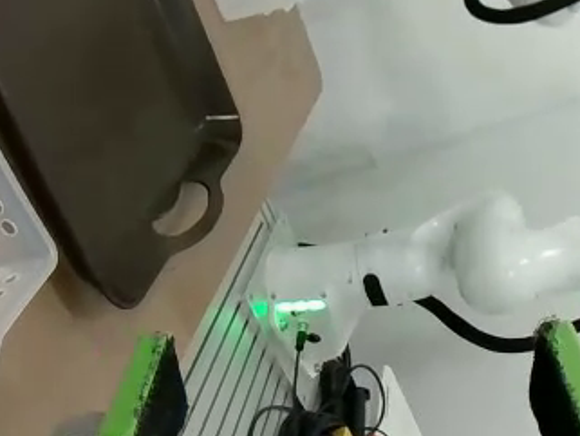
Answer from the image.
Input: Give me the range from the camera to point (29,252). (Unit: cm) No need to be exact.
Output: Around 28 centimetres.
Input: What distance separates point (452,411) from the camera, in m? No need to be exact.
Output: I'd say 2.21 metres.
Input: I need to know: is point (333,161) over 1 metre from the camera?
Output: yep
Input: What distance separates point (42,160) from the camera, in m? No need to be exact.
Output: I'd say 0.39 metres.
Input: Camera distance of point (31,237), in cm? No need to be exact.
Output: It's about 28 centimetres away.
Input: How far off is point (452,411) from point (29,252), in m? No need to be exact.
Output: I get 2.16 metres.
